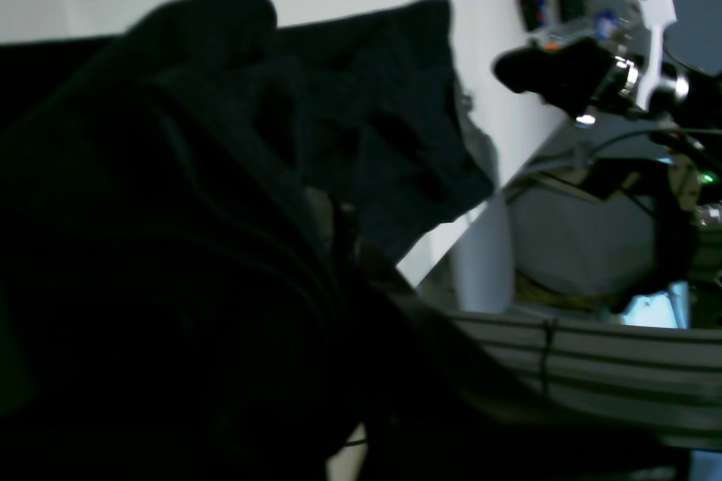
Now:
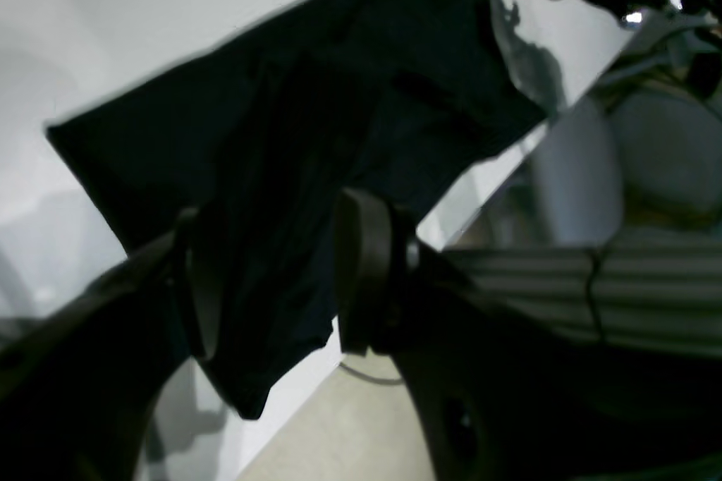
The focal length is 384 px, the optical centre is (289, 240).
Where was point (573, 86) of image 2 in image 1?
[505, 172]
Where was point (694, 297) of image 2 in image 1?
[641, 379]
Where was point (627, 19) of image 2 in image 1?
[577, 120]
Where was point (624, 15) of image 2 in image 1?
[576, 115]
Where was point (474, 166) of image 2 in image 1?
[436, 226]
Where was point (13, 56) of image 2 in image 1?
out of view
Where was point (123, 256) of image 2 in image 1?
hidden
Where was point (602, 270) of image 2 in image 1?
[553, 345]
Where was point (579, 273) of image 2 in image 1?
[532, 346]
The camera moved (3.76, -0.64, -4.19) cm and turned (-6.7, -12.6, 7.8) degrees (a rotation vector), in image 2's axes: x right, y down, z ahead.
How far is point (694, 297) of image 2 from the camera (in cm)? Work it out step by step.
Same point in image 1: (641, 379)
Lens distortion: too large to triangulate
Depth ≈ 25.8 cm
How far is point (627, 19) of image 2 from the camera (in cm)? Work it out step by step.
Same point in image 1: (577, 120)
Lens distortion: too large to triangulate
Depth ≈ 34.6 cm
